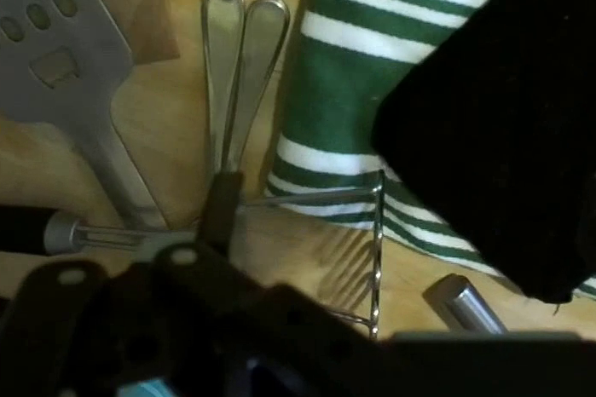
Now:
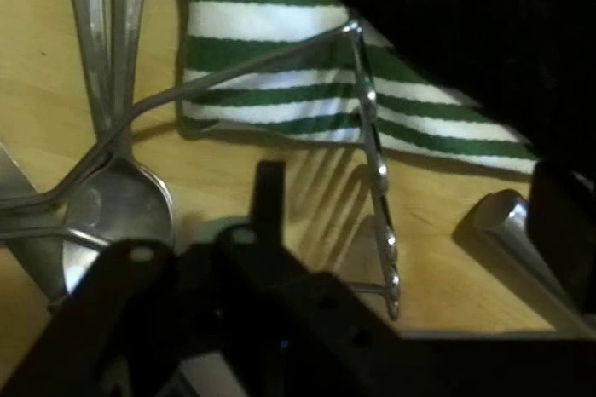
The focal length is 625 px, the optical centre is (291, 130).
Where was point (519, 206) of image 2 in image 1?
[467, 290]
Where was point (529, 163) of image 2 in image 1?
[479, 265]
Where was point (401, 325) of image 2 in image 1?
[377, 340]
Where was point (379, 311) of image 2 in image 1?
[361, 330]
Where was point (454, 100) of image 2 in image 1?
[438, 220]
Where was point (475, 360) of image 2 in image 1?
on the gripper
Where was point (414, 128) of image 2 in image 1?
[409, 231]
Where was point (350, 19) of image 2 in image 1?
[381, 164]
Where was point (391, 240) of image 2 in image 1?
[378, 288]
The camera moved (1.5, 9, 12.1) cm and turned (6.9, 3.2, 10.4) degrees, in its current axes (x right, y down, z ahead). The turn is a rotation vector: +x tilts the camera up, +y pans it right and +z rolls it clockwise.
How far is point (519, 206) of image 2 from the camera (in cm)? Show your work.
In image 1: (467, 290)
Lens distortion: small
Without the rotation = (467, 290) rotated by (-6.9, -3.2, -10.4) degrees = (469, 337)
Disparity in y = 337 - 206 = 131 px
Pixels from centre = 337 - 130 = 207 px
Depth = (focal length * move down - pixels from centre * move ahead) / disparity = (625 * 9 - 207 * 12.1) / 131 = (5625 - 2504.7) / 131 = 3120.3 / 131 = 23.8 cm
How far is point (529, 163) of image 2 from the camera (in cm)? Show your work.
In image 1: (479, 265)
Lens distortion: small
Without the rotation = (479, 265) rotated by (-6.9, -3.2, -10.4) degrees = (475, 309)
Disparity in y = 309 - 163 = 146 px
Pixels from centre = 309 - 130 = 179 px
Depth = (focal length * move down - pixels from centre * move ahead) / disparity = (625 * 9 - 179 * 12.1) / 146 = (5625 - 2165.9) / 146 = 3459.1 / 146 = 23.7 cm
